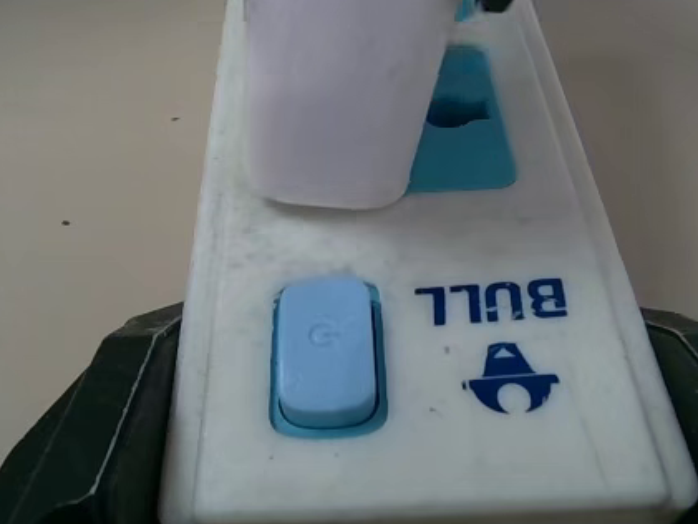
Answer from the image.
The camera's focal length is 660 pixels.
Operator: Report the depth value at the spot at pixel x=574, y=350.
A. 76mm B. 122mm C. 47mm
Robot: A
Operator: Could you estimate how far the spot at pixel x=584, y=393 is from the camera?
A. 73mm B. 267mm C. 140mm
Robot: A
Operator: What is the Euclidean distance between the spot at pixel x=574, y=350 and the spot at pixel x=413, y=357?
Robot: 19mm
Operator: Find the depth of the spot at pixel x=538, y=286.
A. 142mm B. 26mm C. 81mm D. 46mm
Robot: C
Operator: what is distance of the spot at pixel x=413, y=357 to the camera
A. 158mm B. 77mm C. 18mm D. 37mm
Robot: B
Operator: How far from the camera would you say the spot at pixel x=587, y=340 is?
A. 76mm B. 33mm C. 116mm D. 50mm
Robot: A
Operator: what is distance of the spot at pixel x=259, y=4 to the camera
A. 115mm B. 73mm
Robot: B
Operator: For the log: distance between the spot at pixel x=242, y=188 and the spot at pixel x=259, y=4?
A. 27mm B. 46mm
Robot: A
